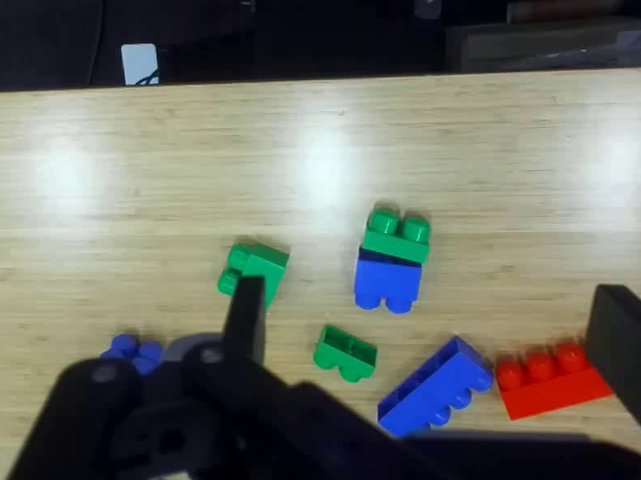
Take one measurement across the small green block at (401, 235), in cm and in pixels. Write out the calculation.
Real size ≈ 6.0 cm
Opposite edges: (367, 227), (427, 242)
Size in pixels = √((427 - 367)² + (242 - 227)²) = 62 px
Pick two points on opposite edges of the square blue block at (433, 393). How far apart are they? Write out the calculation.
Real size ≈ 6.0 cm
Opposite edges: (414, 372), (450, 412)
Size in pixels = √((450 - 414)² + (412 - 372)²) = 54 px
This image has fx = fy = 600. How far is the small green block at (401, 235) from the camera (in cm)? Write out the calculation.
Distance = focal length · real size / size in pixels = 600 · 6.0 / 62 = 58.1 cm
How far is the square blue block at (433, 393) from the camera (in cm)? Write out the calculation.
Distance = focal length · real size / size in pixels = 600 · 6.0 / 54 = 66.7 cm
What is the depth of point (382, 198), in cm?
59.1
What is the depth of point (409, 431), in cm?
66.6
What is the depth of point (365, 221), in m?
0.602
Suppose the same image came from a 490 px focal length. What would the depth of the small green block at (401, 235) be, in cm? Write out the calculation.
Distance = focal length · real size / size in pixels = 490 · 6.0 / 62 = 47.4 cm
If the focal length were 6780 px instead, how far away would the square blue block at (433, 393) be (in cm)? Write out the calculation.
Distance = focal length · real size / size in pixels = 6780 · 6.0 / 54 = 753.3 cm
